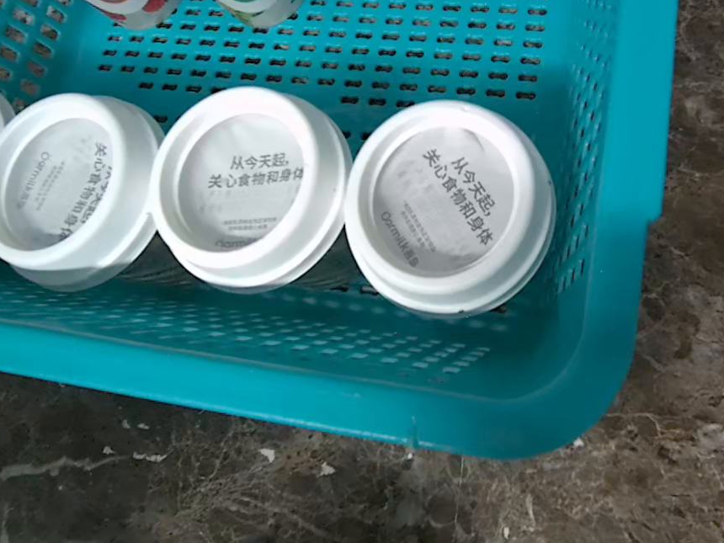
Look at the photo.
* **camera depth of the spot at (566, 493):** 23cm
* **front-most of the spot at (74, 133), the spot at (191, 93):** The spot at (74, 133)
* **far object the spot at (216, 232) vs the spot at (565, 344):** The spot at (216, 232)
* **distance camera to the spot at (386, 185):** 20cm
